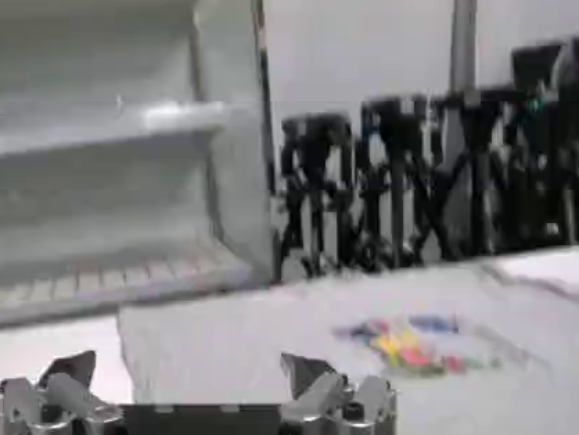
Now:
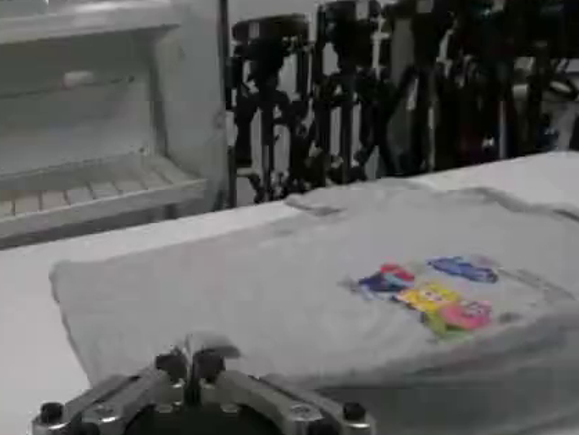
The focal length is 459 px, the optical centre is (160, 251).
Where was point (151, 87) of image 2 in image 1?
[207, 177]
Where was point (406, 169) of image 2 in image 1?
[465, 254]
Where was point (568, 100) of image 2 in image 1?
out of view
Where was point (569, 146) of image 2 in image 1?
out of view
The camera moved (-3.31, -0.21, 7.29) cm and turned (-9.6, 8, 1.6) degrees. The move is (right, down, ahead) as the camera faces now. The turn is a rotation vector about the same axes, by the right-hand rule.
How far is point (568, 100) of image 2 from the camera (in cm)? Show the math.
In image 1: out of view, so can't triangulate
Estimated depth ≈ 128.4 cm
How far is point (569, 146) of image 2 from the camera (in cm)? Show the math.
In image 1: out of view, so can't triangulate
Estimated depth ≈ 138.3 cm
